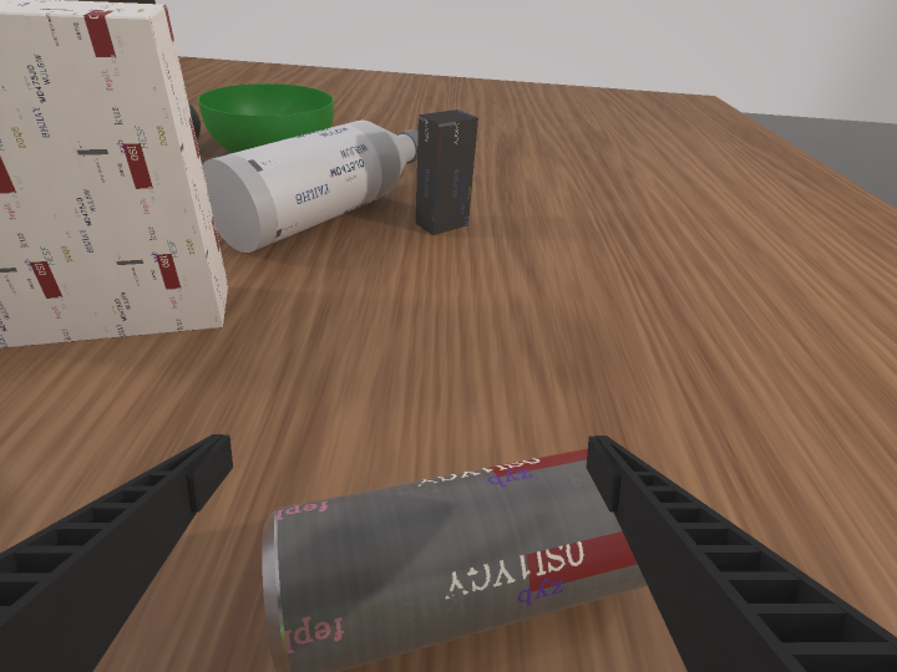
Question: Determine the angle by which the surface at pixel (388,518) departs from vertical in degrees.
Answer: About 87 deg

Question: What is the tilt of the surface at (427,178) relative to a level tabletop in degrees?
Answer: About 90 deg

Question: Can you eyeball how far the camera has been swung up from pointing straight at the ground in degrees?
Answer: About 53 deg

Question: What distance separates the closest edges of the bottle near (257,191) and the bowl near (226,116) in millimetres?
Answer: About 42 millimeters

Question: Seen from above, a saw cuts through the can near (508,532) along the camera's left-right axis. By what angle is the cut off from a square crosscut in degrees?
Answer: About 71 deg

